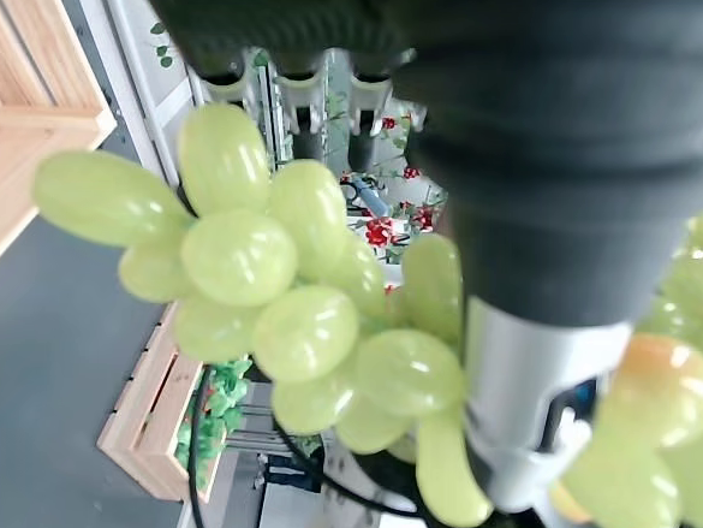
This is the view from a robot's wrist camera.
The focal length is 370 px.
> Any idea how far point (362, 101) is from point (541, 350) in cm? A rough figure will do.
13
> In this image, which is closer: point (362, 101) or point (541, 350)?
point (541, 350)
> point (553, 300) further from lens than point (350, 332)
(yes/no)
No.
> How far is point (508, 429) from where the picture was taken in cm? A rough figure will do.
8
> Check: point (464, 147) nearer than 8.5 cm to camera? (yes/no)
Yes.
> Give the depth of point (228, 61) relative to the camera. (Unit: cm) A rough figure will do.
11
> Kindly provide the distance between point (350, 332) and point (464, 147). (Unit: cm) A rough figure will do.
7
